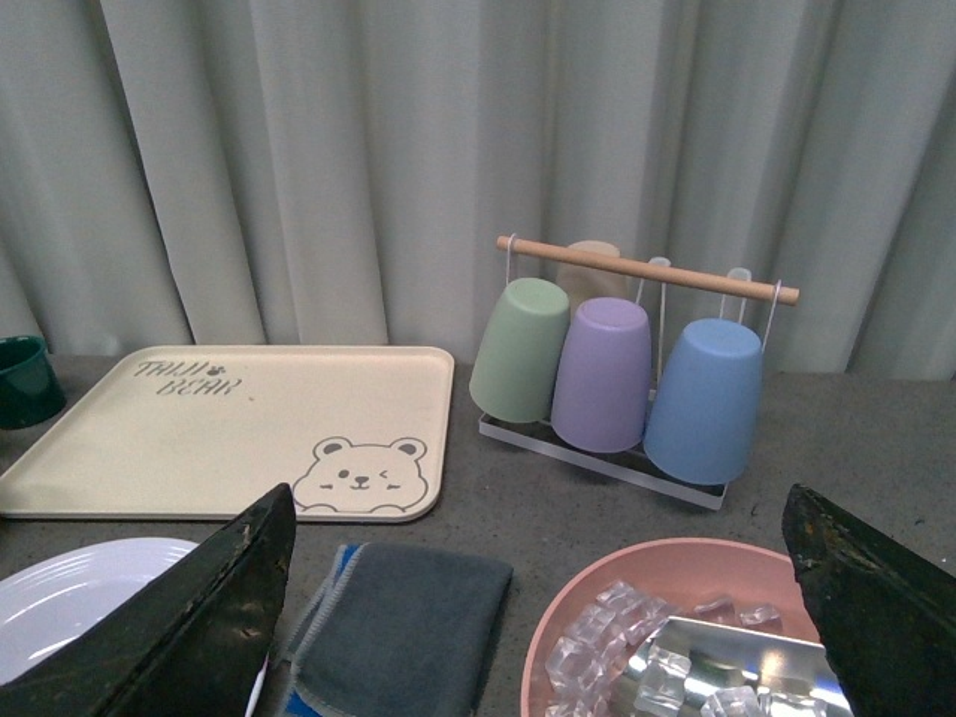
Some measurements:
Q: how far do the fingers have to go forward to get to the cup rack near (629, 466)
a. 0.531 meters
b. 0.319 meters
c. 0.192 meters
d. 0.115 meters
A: b
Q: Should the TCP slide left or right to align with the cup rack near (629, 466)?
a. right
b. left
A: a
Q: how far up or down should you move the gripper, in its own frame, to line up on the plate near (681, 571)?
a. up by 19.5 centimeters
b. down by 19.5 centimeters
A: b
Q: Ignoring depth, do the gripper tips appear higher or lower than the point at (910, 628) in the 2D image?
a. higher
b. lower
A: a
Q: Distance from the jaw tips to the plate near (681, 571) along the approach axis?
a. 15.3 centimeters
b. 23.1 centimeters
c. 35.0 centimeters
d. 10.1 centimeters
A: a
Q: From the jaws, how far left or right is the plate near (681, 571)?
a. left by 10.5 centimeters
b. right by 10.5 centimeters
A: b
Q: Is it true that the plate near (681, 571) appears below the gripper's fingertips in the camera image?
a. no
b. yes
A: b
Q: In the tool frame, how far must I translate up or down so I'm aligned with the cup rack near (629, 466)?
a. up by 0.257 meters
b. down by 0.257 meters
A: b
